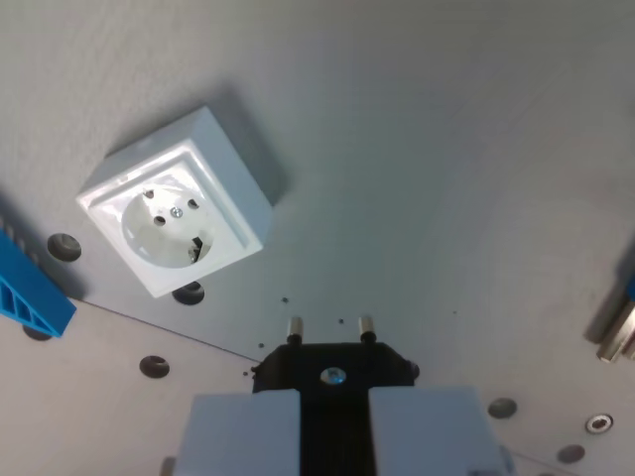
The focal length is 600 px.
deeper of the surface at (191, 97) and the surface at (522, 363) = the surface at (522, 363)
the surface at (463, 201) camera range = 32 centimeters
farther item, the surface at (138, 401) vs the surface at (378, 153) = the surface at (138, 401)
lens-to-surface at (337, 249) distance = 33 centimeters
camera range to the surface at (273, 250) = 33 centimeters
